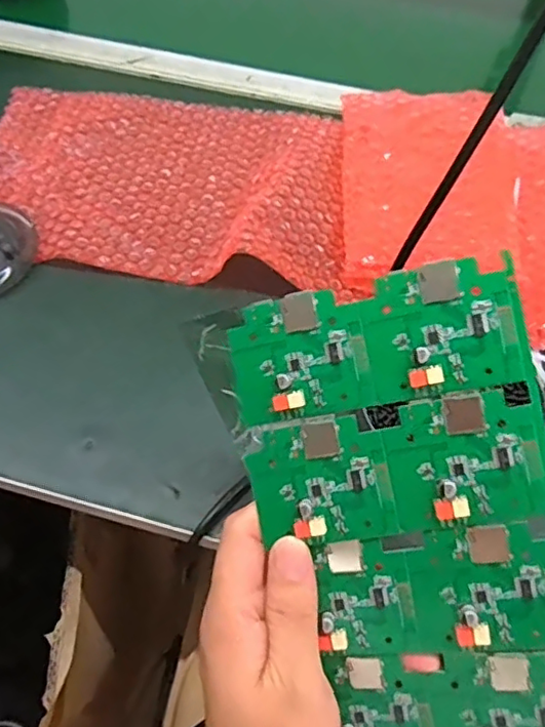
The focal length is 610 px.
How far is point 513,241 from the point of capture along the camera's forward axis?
445 mm

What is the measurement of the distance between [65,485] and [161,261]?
17.8 cm

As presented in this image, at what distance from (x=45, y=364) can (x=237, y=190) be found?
203 mm

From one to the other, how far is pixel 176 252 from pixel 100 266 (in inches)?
2.20

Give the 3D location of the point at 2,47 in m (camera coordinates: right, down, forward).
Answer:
(-0.254, -0.297, 0.581)

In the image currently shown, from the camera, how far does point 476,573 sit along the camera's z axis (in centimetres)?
25.0

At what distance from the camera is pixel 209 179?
1.638 feet

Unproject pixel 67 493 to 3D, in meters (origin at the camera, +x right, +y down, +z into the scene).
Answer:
(-0.121, 0.077, 0.356)

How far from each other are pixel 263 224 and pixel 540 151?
0.781 ft

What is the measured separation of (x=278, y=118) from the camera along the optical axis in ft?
1.763

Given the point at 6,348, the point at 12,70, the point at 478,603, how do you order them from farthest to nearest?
the point at 12,70 > the point at 6,348 > the point at 478,603

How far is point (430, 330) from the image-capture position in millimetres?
253

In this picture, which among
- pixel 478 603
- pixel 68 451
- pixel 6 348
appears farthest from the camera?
pixel 6 348

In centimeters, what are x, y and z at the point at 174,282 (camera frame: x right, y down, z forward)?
(-7.1, -5.9, 44.5)

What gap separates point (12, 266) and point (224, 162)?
0.617 ft

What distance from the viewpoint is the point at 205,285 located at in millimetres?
444

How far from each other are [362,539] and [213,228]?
0.947 feet

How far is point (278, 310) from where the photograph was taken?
0.270m

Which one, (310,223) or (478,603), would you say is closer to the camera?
(478,603)

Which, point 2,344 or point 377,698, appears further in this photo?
point 2,344

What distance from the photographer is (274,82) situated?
576 millimetres

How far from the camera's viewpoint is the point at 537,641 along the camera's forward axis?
0.808 feet

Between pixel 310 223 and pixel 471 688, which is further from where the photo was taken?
pixel 310 223
